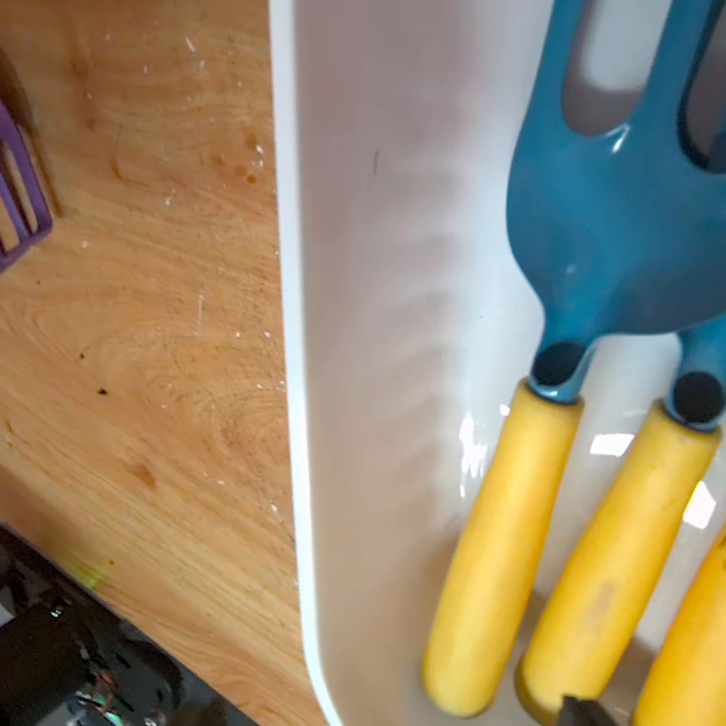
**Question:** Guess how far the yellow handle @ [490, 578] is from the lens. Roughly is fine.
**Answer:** The depth is 17 centimetres.

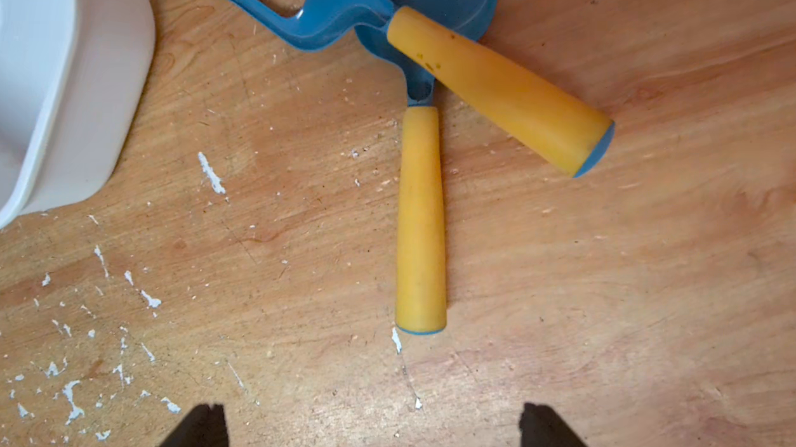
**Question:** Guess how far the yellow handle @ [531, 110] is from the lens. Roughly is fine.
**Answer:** The depth is 17 centimetres.

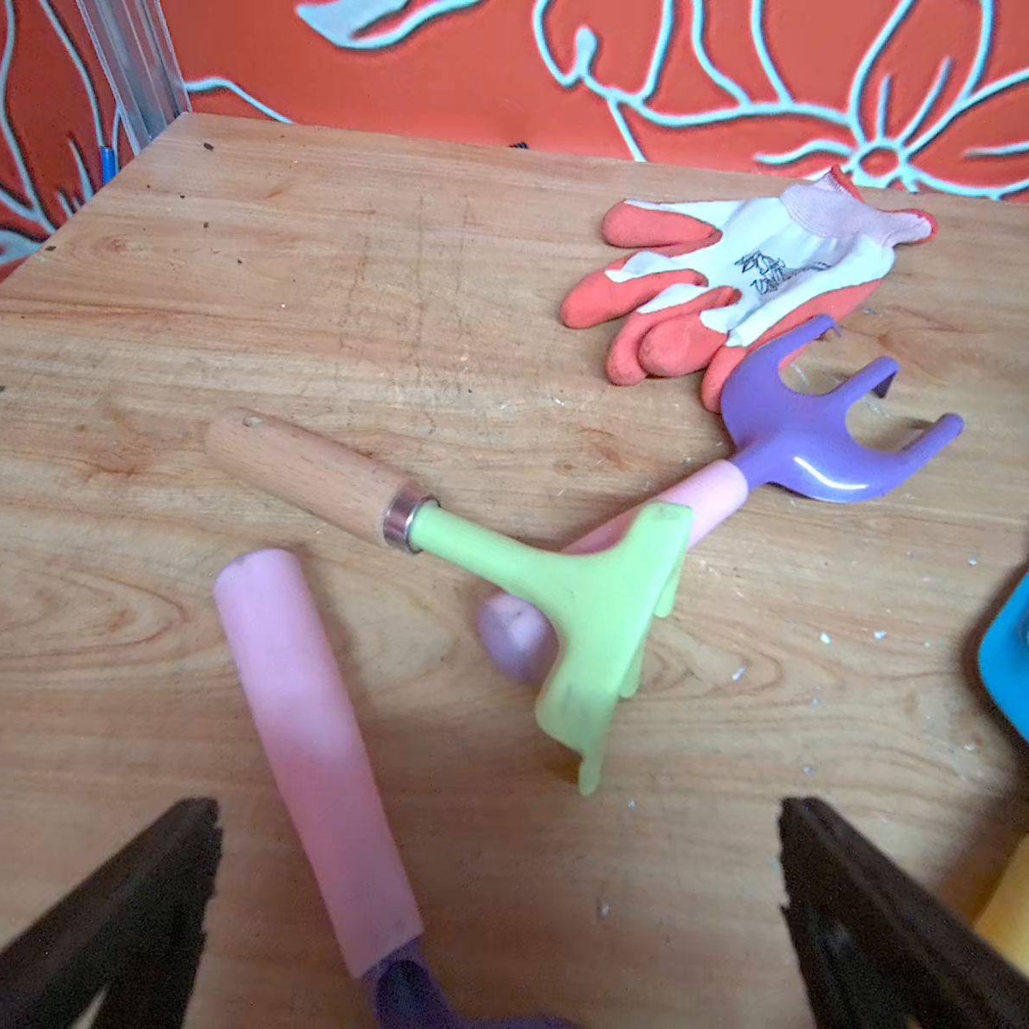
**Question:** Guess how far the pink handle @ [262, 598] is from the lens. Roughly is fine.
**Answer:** The depth is 16 centimetres.

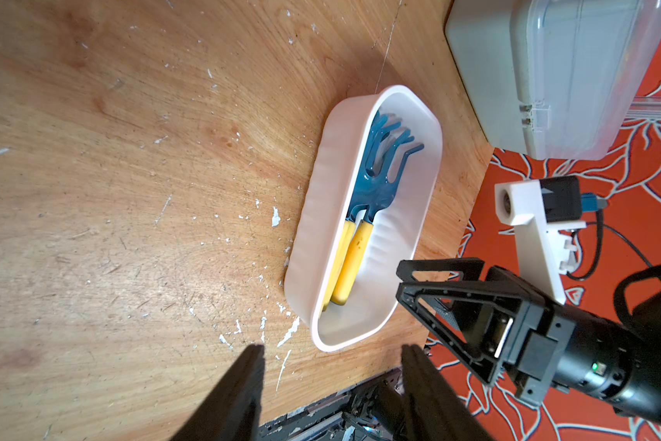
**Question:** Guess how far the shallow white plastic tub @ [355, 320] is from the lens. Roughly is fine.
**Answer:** The depth is 31 centimetres.

